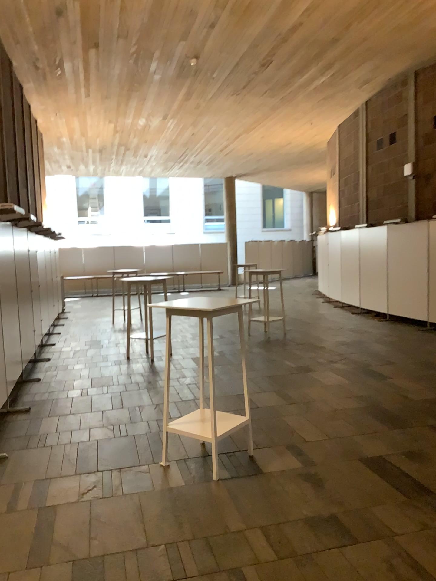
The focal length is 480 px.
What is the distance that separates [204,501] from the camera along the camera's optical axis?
2961 millimetres

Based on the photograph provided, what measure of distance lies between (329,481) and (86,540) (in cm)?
154

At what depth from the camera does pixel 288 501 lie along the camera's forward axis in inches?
116

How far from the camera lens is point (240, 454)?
3609 millimetres

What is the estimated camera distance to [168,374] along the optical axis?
3559 mm

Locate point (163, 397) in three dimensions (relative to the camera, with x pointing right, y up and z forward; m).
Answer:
(-0.39, -0.81, 3.48)

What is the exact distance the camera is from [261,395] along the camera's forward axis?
4.98 meters

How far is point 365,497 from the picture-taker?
2.95 metres

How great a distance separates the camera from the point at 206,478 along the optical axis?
10.6ft

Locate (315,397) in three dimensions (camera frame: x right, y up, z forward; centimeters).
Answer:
(98, -112, 480)

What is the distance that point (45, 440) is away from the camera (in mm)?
4004

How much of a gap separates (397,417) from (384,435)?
1.41ft

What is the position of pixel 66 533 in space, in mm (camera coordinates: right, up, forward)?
(-840, -1386, 2688)

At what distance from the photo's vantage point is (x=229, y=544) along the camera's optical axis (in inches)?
100
